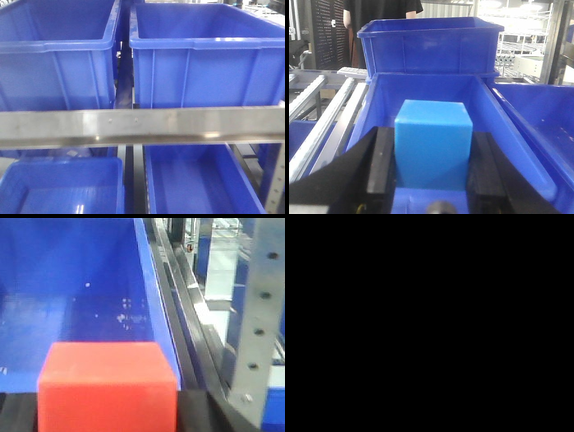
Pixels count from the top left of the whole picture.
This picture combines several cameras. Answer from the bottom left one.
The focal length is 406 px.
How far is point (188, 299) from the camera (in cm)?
75.8
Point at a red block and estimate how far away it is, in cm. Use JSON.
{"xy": [107, 422], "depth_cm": 9.5}
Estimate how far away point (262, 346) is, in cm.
51.7
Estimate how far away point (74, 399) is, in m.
0.093
